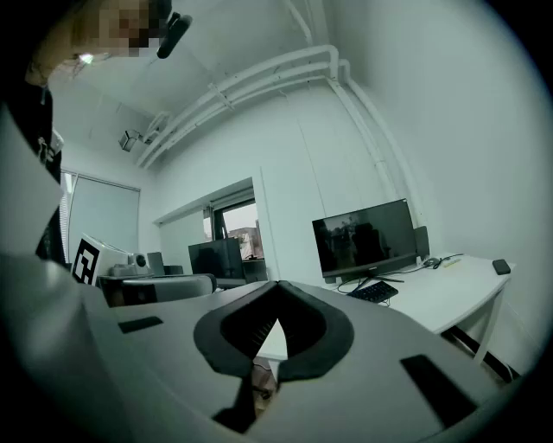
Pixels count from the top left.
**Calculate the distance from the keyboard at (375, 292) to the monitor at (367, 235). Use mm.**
approximately 324 mm

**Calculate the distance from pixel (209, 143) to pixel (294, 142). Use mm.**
approximately 1212 mm

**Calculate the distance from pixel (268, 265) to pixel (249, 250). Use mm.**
approximately 504 mm

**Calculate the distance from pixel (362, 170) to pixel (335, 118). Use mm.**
approximately 607 mm

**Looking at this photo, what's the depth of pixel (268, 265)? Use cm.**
approximately 109.8 cm

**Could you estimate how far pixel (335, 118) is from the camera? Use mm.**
approximately 1048 mm

